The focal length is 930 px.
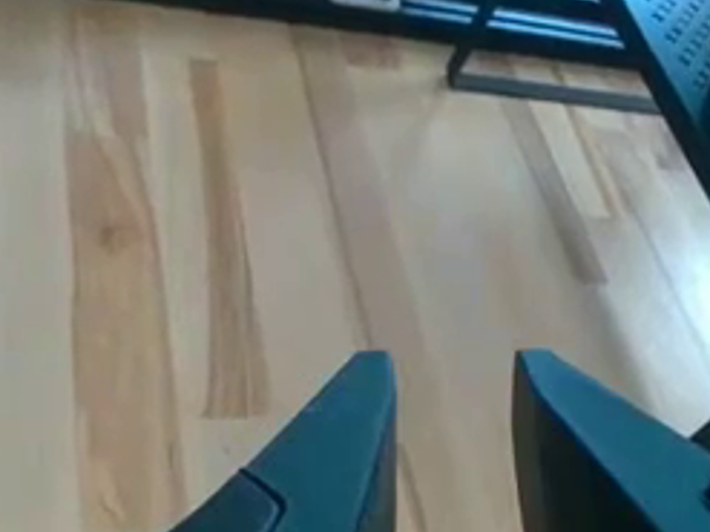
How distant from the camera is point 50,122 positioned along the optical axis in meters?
0.487

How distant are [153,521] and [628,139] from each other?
43.4cm

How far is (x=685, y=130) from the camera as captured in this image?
0.408m

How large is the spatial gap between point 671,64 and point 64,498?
0.326 meters

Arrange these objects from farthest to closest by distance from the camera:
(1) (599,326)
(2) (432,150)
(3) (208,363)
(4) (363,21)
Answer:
1. (4) (363,21)
2. (2) (432,150)
3. (1) (599,326)
4. (3) (208,363)

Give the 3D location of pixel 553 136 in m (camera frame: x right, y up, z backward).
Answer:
(0.134, 0.088, -0.627)

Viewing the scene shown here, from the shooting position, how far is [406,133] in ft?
1.888

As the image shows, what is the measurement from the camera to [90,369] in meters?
0.410

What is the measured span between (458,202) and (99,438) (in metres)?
0.257

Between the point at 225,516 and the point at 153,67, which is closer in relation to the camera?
the point at 225,516

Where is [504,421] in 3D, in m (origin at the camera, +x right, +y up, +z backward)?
(0.075, -0.077, -0.465)

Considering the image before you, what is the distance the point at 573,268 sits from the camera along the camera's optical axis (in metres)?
0.551

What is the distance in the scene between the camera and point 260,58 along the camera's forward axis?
0.574 meters

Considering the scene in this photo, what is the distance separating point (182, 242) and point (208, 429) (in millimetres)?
103

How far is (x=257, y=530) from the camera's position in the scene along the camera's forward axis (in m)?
0.065

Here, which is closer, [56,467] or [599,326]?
[56,467]

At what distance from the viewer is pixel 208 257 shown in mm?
467

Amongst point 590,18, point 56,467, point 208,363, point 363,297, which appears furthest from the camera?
point 590,18

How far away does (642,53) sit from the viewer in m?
0.438

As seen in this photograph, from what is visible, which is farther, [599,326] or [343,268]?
[599,326]

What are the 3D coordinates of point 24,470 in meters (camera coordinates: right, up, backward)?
(-0.129, -0.080, -0.373)

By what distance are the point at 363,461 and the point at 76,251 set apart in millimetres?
391

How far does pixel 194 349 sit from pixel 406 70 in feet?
0.885
